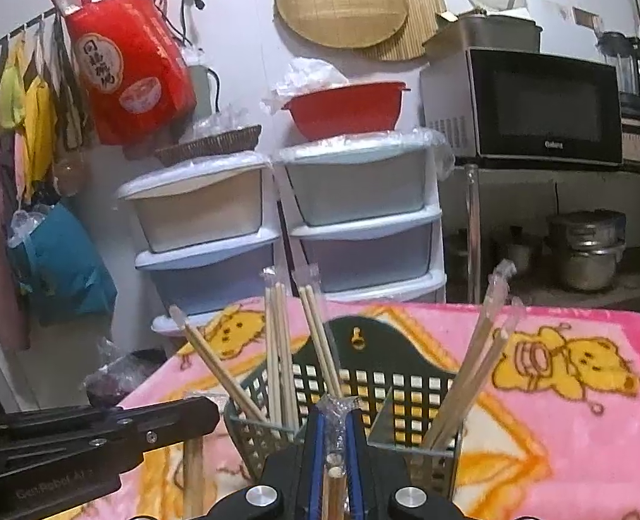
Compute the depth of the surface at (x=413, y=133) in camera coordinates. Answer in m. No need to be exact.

0.76 m

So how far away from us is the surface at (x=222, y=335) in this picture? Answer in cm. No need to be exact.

66 cm

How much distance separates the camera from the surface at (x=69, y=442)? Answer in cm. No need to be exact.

10 cm

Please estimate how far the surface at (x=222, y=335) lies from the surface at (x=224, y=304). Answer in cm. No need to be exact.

22 cm

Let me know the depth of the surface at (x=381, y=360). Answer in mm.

284 mm

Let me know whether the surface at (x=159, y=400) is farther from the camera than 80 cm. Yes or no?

no

